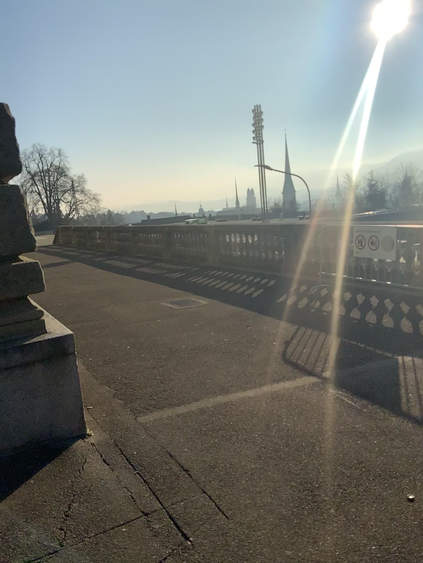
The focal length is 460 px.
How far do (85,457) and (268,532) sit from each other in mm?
1278

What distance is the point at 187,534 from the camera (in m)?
2.15

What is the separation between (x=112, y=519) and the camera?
90.6 inches

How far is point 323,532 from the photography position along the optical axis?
7.02ft

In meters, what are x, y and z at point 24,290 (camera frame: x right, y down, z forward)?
(-1.22, 0.10, 3.03)

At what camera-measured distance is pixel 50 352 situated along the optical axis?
9.90 feet

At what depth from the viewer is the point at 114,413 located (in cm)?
346

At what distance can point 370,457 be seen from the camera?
8.91 feet

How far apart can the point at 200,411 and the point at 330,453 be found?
102cm

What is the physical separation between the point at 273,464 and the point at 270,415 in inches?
23.9

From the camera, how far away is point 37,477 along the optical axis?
2682 millimetres

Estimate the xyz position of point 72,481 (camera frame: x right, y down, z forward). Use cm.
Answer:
(-78, 117, 263)

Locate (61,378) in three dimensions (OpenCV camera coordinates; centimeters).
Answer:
(-99, 68, 308)

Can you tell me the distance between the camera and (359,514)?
2242 millimetres

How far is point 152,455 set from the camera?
285cm

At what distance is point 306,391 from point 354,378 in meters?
0.61
